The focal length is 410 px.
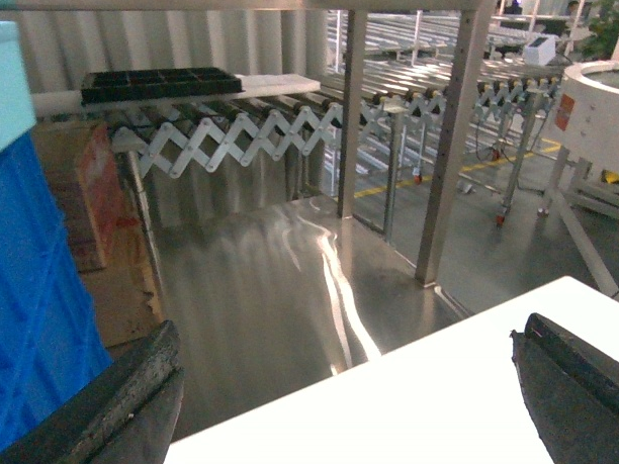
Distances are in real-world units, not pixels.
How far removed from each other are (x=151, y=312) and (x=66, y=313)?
293 mm

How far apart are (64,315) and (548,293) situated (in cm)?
65.1

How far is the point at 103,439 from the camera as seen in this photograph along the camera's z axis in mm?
66

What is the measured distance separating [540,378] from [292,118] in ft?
4.159

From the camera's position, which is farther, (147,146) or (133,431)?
(147,146)

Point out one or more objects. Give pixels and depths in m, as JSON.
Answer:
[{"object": "blue crate", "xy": [29, 305], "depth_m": 0.394}]

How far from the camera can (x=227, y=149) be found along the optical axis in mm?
1218

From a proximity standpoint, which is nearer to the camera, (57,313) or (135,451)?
(135,451)

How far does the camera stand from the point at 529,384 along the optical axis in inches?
3.64

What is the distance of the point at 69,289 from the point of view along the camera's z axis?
531 millimetres

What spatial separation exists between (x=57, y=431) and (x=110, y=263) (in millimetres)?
726

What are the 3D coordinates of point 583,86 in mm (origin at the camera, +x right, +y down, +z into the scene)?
(1029, -549, 1523)

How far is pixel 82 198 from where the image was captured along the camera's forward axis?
63.5cm

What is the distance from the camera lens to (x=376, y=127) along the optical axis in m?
1.581

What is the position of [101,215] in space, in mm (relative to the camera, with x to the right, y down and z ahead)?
(-362, -28, 713)

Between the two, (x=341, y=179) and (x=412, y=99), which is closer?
(x=341, y=179)

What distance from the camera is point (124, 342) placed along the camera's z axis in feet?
2.568

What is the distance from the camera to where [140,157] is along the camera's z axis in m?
1.121
